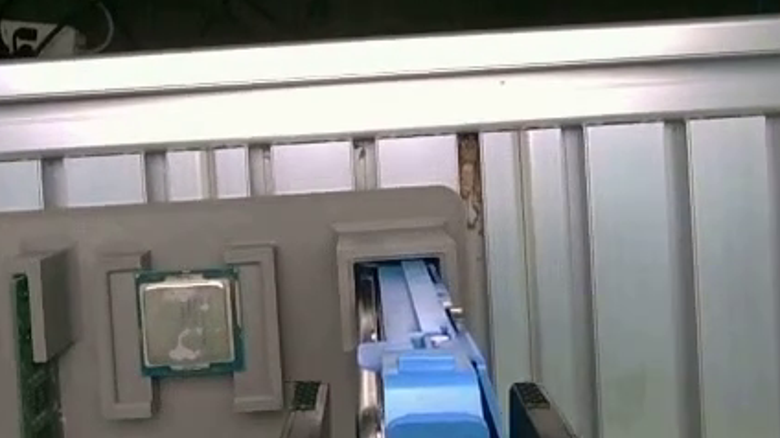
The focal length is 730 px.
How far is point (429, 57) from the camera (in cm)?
27.8
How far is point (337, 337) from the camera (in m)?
0.267
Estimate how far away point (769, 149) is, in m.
0.278
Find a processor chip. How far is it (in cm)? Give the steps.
Position in the image: (192, 337)
Edge pixels: (186, 272), (193, 375)
Apparent size = √((193 − 186)² + (375 − 272)²) = 103 px
True size ≈ 3.7 cm
Distance = focal length × true size ÷ apparent size = 730 × 3.7 ÷ 103 = 26.2 cm
